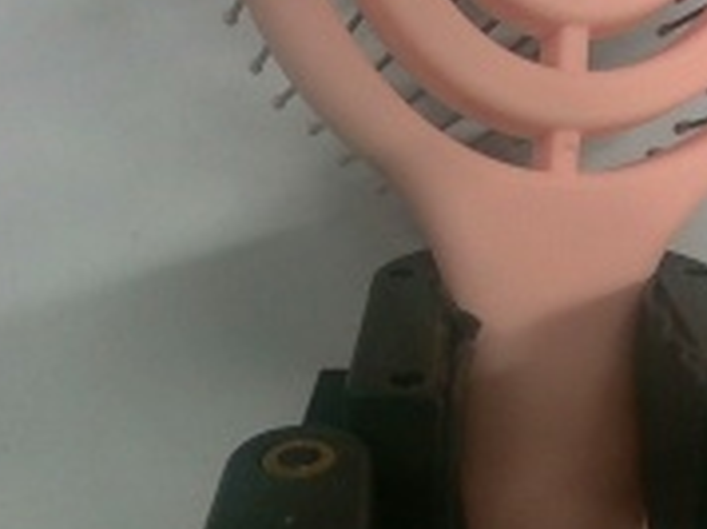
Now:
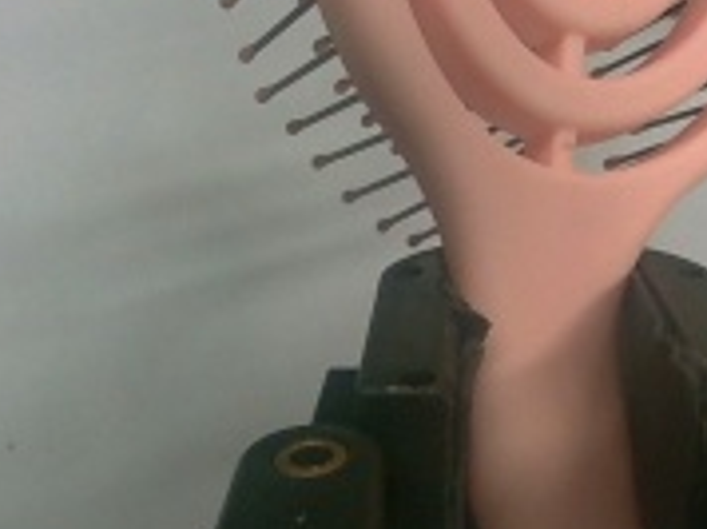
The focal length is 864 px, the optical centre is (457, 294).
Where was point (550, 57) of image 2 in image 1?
moved
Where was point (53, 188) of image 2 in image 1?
out of view
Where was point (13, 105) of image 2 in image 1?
out of view
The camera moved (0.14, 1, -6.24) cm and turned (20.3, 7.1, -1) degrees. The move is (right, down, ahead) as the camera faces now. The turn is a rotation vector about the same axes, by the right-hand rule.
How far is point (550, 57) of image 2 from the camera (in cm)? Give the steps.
In image 1: it moved, so can't triangulate
Estimated depth ≈ 8.8 cm
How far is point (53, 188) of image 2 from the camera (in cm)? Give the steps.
In image 1: out of view, so can't triangulate
Estimated depth ≈ 18.6 cm
